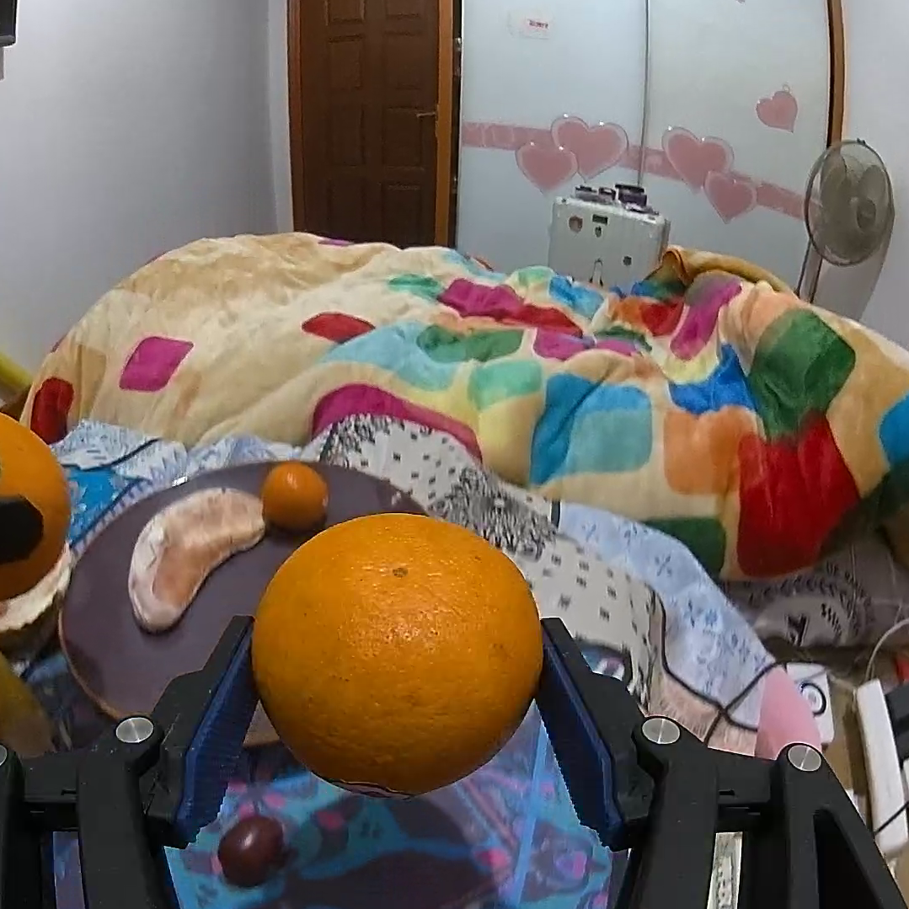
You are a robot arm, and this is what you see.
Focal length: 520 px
To get the small mandarin at (293, 494) out of the picture by the longest sideways route, do I slide it right or left? right
Suppose the peeled pomelo segment and a cup placed at the exact middle of the image trade positions. Which way does the cup travel, right or left? left
Is the horizontal gap from the small mandarin at (293, 494) to the right edge bigger than half the image width? yes
In a left-right flipped copy of this picture, which side would the dark fruit at (251, 849) be on relative to the plain orange at (395, 655), right or left? right
Suppose a depth sensor's output is colored so far things are bright and near things are dark. Which of the peeled pomelo segment or the plain orange at (395, 655) shows up darker? the plain orange
Would recording the width of the dark fruit at (251, 849) in place of the width of the peeled pomelo segment overestimate or underestimate the true width of the peeled pomelo segment? underestimate
